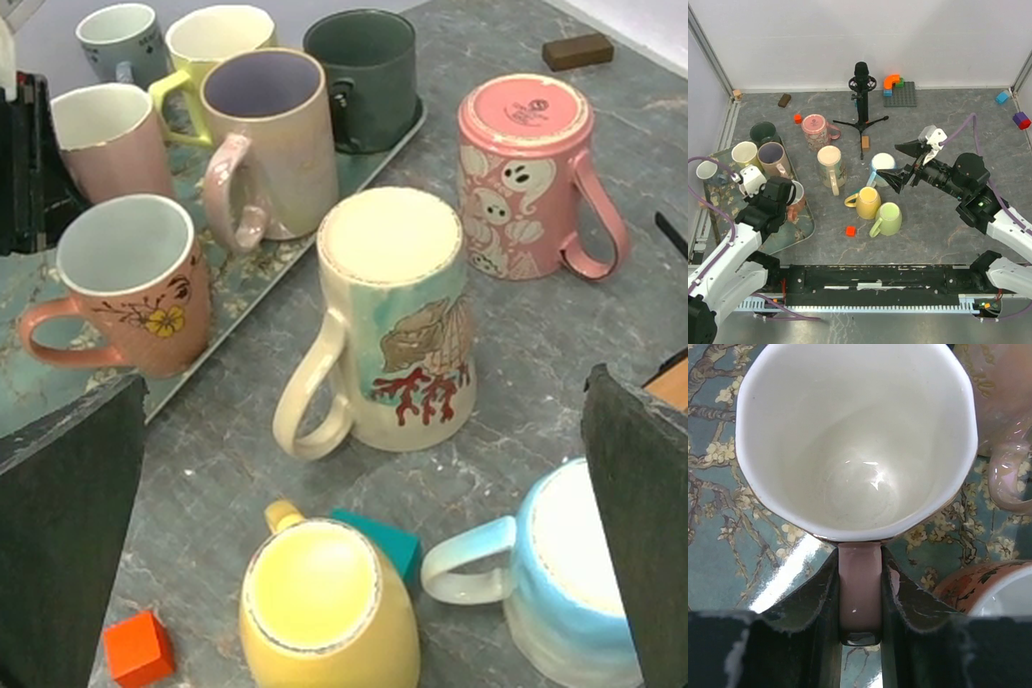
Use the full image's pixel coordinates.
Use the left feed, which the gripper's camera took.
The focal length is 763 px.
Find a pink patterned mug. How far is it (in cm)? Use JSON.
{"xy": [527, 152], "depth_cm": 46.0}
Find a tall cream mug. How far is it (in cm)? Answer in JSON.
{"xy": [395, 319], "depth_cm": 37.7}
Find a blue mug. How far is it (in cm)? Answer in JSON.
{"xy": [553, 592], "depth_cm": 31.3}
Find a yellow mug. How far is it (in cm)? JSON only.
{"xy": [333, 618], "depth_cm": 29.7}
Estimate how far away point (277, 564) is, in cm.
31.3
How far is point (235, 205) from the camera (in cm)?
53.7
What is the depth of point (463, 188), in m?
0.512
